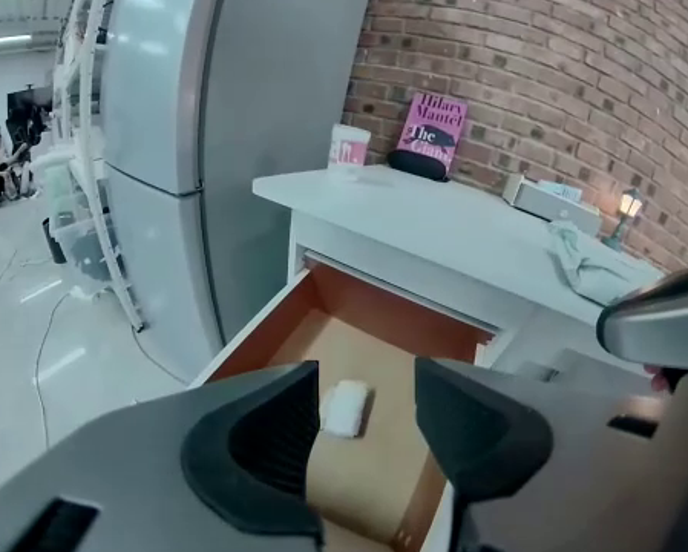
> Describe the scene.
A gripper with dark fingers hovers over an open drawer that holds a small white object. The white counter above has a book, a cup, a small lamp and a cloth on it, with a brick wall behind. A large silver-grey fridge stands to the left, with a bright workspace beyond it.
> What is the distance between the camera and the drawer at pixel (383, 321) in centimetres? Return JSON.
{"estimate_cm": 36.0}
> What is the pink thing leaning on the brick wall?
A book
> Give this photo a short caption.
Robot gripper reaching over an open drawer
